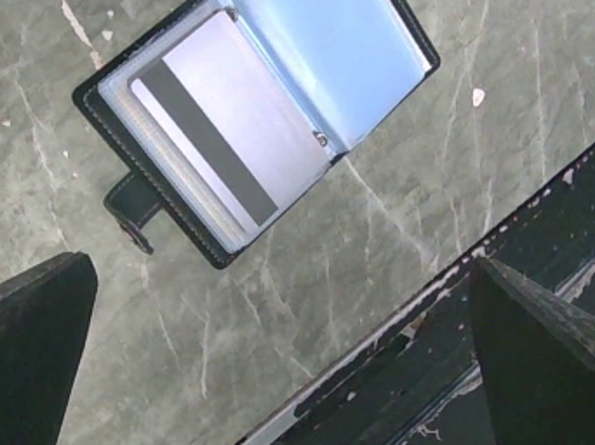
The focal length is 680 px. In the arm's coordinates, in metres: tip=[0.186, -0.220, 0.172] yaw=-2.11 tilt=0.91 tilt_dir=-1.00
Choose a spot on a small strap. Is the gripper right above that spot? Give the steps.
Small strap: at (131, 200)
Where the gripper would land: (127, 203)
Error right in the image ≈ 0.001 m
Error up in the image ≈ 0.001 m
Image right, in the arm's axes = (cos(yaw), sin(yaw)) = (cos(-2.11), sin(-2.11)) = (-0.513, -0.858)
Image up, in the arm's axes = (-sin(yaw), cos(yaw)) = (0.858, -0.513)
Move = error right × image right + error up × image up = 0.001 × (-0.513, -0.858) + 0.001 × (0.858, -0.513) = (0.000, -0.001) m
New position = tip + move = (0.186, -0.220) + (0.000, -0.001) = (0.186, -0.221) m
Length of the move = √(0.000² + (-0.001)²) = 0.001 m
Lined up (within 0.02 m)? 0.001 < 0.02, so yes
